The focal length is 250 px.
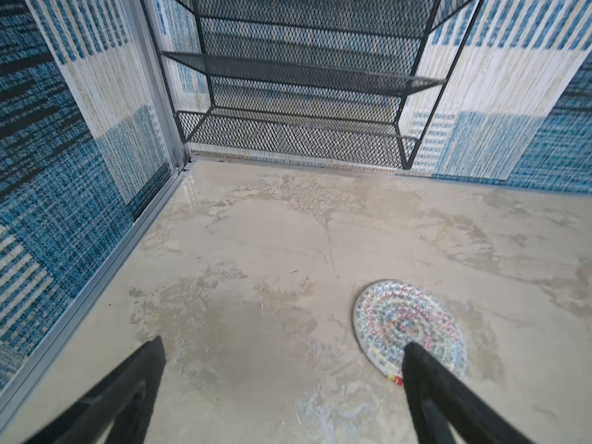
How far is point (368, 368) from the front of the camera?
0.237m

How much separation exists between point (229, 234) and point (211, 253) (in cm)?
3.8

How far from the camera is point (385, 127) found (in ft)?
1.358

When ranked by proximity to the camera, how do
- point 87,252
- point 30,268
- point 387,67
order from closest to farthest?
point 30,268 < point 87,252 < point 387,67

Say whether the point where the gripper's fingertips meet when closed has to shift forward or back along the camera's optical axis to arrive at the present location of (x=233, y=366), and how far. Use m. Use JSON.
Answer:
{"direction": "forward", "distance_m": 0.139}

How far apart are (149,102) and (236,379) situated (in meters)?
0.437

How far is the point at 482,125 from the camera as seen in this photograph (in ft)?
1.416

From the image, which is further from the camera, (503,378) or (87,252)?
(87,252)

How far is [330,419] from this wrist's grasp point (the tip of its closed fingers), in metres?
0.161

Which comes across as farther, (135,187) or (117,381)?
(135,187)

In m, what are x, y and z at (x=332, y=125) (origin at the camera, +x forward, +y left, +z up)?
(0.421, -0.059, 0.153)

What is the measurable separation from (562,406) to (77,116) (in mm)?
573

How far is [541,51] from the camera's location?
1.189ft

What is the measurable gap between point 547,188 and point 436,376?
600 millimetres

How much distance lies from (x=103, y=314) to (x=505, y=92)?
61.7 centimetres

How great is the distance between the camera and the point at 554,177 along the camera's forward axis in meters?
0.476

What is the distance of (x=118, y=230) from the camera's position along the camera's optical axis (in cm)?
38.5

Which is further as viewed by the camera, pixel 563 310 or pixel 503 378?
pixel 563 310

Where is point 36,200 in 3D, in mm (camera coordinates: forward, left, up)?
(257, 288, 22)

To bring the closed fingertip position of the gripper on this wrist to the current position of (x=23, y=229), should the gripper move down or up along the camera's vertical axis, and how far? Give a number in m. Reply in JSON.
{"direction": "up", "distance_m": 0.040}

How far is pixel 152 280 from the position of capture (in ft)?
0.950

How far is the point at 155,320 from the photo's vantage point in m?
0.258

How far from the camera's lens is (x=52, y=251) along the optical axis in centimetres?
28.2

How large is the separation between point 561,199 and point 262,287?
508 millimetres

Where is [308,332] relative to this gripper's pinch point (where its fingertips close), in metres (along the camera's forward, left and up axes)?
(0.165, -0.019, -0.057)

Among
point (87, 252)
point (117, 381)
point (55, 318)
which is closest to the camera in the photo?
point (117, 381)

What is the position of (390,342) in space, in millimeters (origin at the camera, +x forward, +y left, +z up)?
(252, -91, -109)
